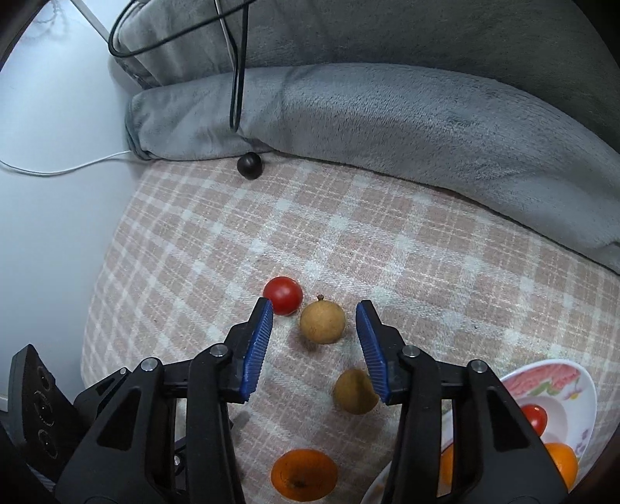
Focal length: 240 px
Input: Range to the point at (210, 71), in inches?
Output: Roughly 7.6in
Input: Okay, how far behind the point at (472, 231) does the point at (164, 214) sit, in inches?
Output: Roughly 3.7in
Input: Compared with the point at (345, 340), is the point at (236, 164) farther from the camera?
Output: Yes
